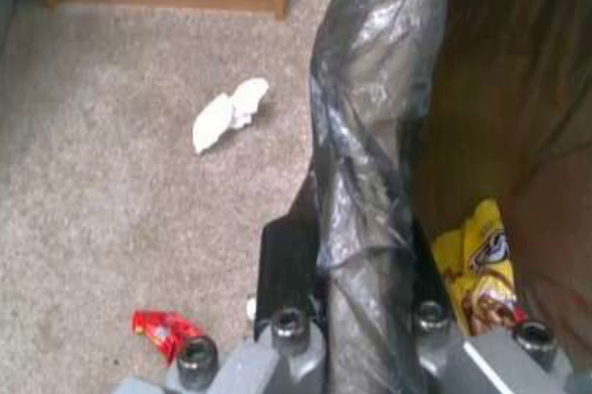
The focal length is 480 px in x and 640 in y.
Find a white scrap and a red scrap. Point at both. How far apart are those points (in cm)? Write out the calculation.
White scrap: pixel (225, 112), depth ≈ 64.4 cm
Red scrap: pixel (166, 330), depth ≈ 51.2 cm
Offset in the image plane ≈ 19.7 cm
Depth offset = 64.4 - 51.2 = 13.2 cm
Straight-line distance = √(offset in the image plane² + depth offset²) = √(19.7² + 13.2²) = 23.7 cm
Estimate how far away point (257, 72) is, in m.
0.713
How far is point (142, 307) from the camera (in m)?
0.540
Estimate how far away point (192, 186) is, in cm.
62.0
